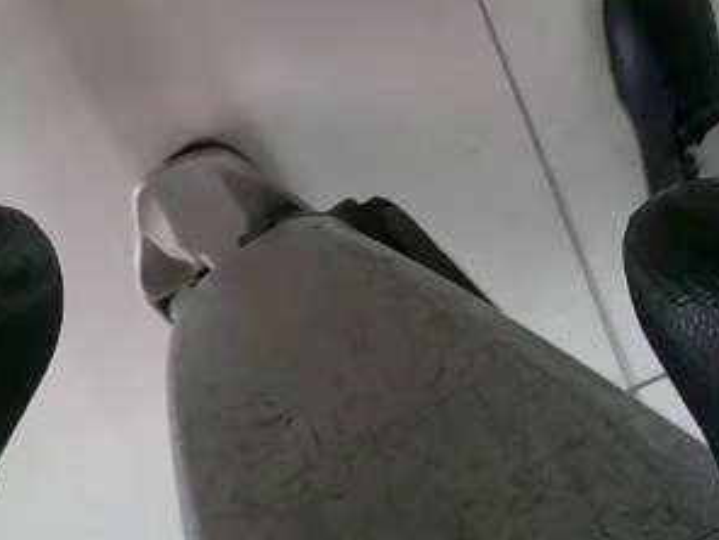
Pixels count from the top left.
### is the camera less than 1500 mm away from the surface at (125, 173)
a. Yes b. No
a

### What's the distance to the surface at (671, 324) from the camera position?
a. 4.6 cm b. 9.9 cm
b

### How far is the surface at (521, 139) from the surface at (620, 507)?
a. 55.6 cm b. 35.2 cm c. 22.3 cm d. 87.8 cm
a

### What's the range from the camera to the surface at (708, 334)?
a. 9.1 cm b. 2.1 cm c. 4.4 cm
a

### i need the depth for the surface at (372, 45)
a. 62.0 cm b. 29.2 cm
a

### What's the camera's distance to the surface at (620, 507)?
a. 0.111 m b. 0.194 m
a

